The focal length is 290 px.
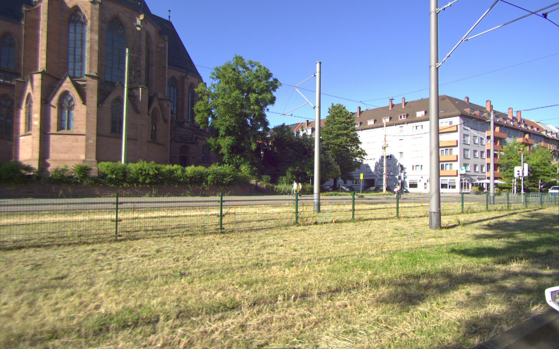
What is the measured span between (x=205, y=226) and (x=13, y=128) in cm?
3480

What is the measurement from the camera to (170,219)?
10.6 metres

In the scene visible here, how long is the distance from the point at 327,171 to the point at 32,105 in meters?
35.1

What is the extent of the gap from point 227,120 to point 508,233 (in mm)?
30407

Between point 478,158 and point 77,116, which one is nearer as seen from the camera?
point 77,116

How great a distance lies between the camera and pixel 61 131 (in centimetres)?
2878

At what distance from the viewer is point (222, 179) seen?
30.5 metres

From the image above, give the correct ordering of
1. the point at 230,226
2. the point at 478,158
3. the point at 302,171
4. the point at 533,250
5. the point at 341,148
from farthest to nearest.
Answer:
1. the point at 478,158
2. the point at 341,148
3. the point at 302,171
4. the point at 230,226
5. the point at 533,250

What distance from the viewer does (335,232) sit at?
797 cm

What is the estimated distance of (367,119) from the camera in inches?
2856

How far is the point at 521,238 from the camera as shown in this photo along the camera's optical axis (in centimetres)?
793

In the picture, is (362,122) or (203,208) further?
(362,122)

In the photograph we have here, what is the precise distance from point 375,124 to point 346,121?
60.7ft

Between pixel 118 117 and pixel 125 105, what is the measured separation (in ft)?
16.8

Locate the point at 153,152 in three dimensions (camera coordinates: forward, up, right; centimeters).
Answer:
(3486, 279, -1555)

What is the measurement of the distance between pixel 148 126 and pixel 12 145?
44.0 feet

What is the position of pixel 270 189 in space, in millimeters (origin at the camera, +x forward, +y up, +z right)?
(35757, -1504, -1399)

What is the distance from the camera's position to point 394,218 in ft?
38.1

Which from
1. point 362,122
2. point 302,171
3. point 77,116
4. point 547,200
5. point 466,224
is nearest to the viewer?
point 466,224

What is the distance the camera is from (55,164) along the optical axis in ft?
79.4

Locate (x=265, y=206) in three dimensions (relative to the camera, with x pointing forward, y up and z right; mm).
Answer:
(17517, -1755, -954)

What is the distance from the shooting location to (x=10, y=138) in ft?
108

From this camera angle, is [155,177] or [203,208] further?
[155,177]
